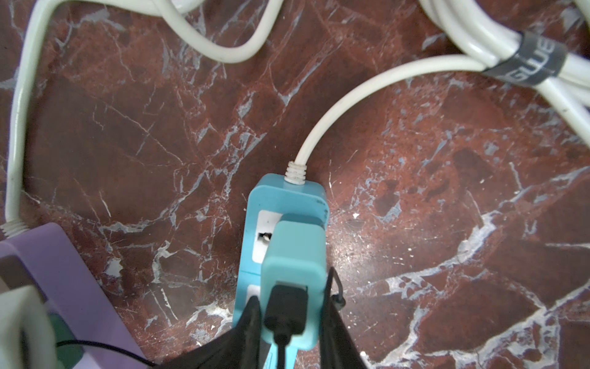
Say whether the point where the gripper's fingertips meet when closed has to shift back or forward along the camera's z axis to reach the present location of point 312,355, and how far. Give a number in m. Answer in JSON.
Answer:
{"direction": "back", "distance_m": 0.032}

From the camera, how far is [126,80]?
14.4 centimetres

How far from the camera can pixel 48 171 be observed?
6.54 inches

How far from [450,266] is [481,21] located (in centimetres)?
14.3

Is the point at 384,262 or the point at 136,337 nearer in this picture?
the point at 384,262

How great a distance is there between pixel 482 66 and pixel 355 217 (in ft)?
0.355

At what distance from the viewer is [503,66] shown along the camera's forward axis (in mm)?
107

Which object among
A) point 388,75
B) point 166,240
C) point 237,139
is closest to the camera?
point 388,75

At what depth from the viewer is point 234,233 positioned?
0.164 metres

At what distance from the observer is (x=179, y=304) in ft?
0.607

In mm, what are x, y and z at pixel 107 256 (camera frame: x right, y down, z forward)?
(-157, 57, 180)

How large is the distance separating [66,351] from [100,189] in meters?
0.114

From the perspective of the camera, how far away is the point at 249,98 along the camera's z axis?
0.459 feet

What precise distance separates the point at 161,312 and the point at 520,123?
0.303 metres

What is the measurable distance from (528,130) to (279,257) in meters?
0.171

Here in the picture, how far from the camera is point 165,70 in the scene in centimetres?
14.1

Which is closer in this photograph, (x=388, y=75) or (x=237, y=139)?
(x=388, y=75)

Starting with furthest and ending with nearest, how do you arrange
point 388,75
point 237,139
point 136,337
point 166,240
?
1. point 136,337
2. point 166,240
3. point 237,139
4. point 388,75

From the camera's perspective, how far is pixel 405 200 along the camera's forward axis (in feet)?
0.479

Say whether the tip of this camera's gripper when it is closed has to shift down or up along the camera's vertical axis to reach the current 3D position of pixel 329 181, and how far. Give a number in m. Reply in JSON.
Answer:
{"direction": "up", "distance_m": 0.053}

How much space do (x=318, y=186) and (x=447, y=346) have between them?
0.168m

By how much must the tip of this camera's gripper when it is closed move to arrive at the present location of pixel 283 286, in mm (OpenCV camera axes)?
(-3, -13, -12)

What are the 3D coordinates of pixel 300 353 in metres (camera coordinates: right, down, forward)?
(0.011, 0.139, 0.184)

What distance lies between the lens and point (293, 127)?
14.2cm

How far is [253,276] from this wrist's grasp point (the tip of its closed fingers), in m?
0.045

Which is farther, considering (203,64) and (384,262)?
(384,262)

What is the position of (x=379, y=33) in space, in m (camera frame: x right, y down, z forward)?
(0.055, -0.086, 0.125)
